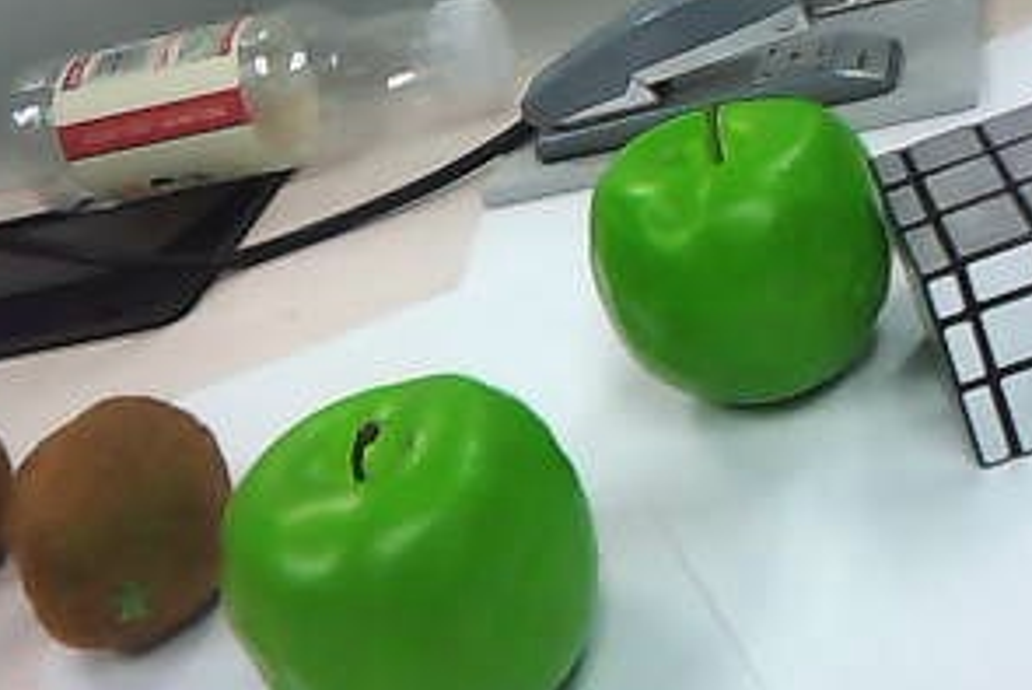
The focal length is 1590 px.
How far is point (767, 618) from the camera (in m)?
0.357
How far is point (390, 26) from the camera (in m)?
0.633
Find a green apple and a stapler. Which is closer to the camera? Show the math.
Green apple: pixel (739, 250), depth ~ 38.1 cm
Stapler: pixel (732, 33), depth ~ 54.7 cm
Comparison: 38.1 < 54.7
Answer: green apple
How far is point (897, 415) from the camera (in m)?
0.401
